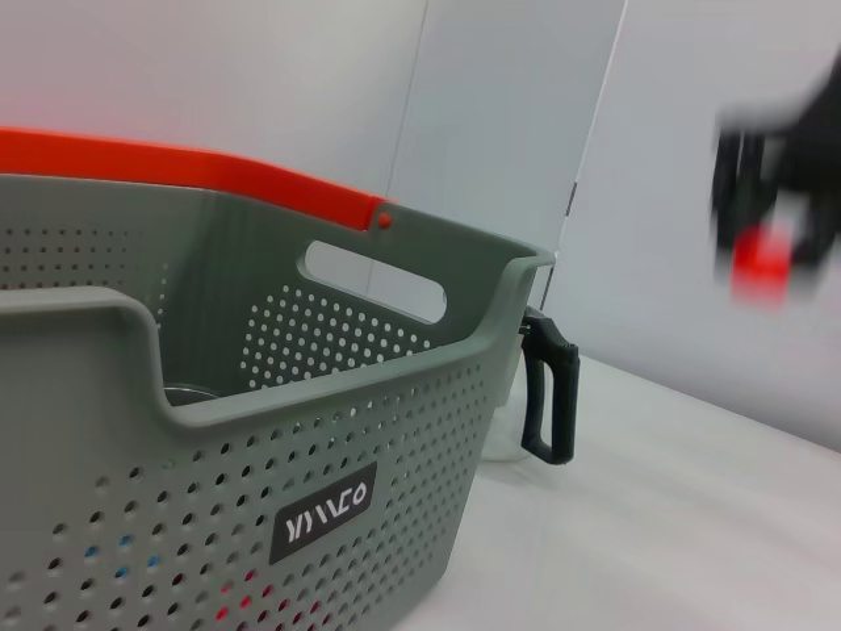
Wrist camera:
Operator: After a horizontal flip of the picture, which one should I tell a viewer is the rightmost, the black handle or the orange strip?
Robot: the orange strip
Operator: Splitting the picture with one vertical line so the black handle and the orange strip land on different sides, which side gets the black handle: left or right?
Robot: right
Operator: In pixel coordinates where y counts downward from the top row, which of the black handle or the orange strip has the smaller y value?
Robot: the orange strip
